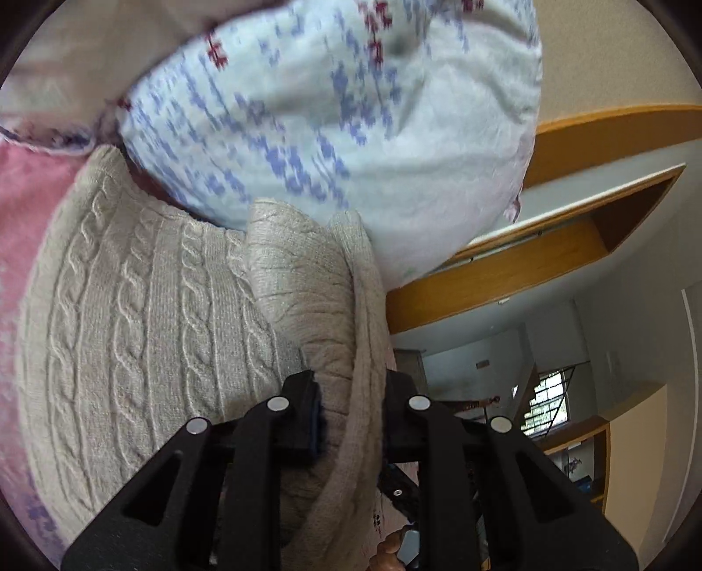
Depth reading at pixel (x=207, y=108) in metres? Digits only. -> 0.109
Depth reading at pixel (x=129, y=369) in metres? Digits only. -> 0.075
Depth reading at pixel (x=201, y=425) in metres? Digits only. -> 0.065
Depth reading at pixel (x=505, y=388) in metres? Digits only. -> 3.919
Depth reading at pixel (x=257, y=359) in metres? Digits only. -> 0.112
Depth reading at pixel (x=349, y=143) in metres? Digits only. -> 0.163
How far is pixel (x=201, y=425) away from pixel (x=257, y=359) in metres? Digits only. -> 0.048
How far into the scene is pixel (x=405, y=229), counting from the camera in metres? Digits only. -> 0.244
